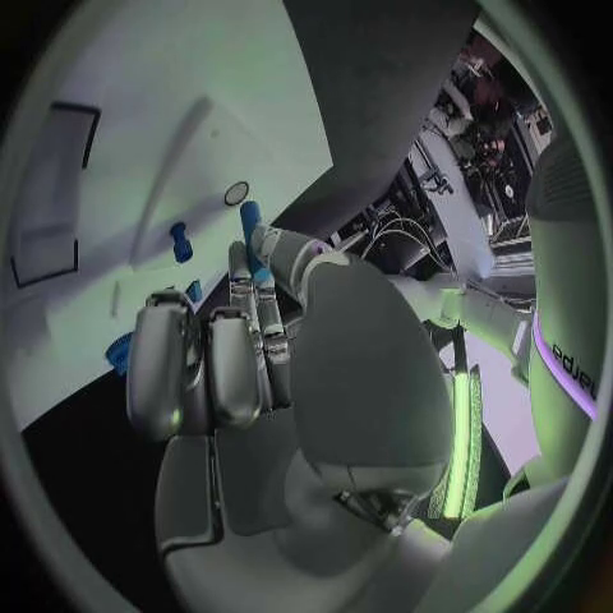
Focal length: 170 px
### camera to the surface at <183, 147> distance pls
In millimeters, please. No need to be exact. Write numbers in words.
Sixty millimetres

### The surface at <179, 244> from the surface at <323, 136>, distance in millimeters? No need to be exact. Write numbers in words.
One hundred thirty-nine millimetres

### Q: distance between the surface at <239, 162> and the surface at <183, 147> in millimeters? No need to be exact. Write numbers in words.
Forty-three millimetres

### hey which is further back, the surface at <323, 136> or the surface at <239, 144>
The surface at <323, 136>

### Is the surface at <238, 180> nearer the camera than the surface at <377, 134>, or is it the reverse?
The surface at <238, 180>

### What distance is the surface at <239, 162> from the camera at in millimeters? No need to be exact. Write numbers in words.
Ninety-seven millimetres

